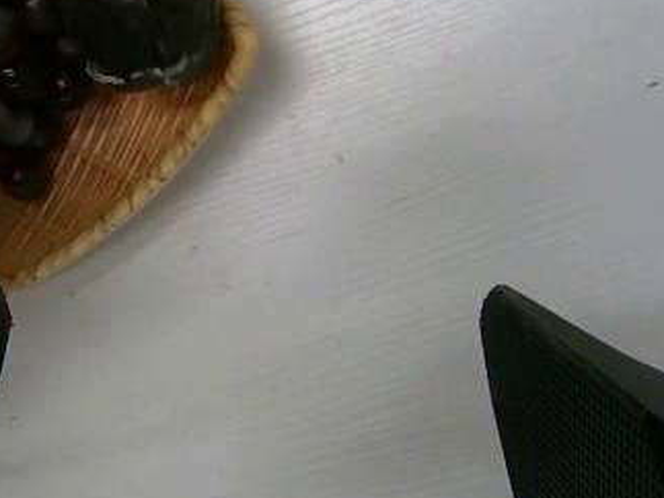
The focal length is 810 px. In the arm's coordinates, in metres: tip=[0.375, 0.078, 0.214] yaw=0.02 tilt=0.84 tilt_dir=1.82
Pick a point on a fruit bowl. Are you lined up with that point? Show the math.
Fruit bowl: pixel (132, 138)
Where the gripper would land if lowered straight down: (381, 218)
Gap right in the picture ≈ -0.104 m
Gap up in the picture ≈ 0.033 m
Picture right, in the arm's axes = (cos(yaw), sin(yaw)) = (cos(0.02), sin(0.02)) = (1.000, 0.020)
Picture up, in the arm's axes = (-sin(yaw), cos(yaw)) = (-0.020, 1.000)
Move = gap right * picture right + gap up * picture up = -0.104 * (1.000, 0.020) + 0.033 * (-0.020, 1.000) = (-0.105, 0.031) m
Goal = tip + move = (0.375, 0.078) + (-0.105, 0.031) = (0.270, 0.109) m
Length of the move = sqrt((-0.105)^2 + 0.031^2) = 0.109 m
Lined up (within 0.02 m)? 0.109 >= 0.02, so no
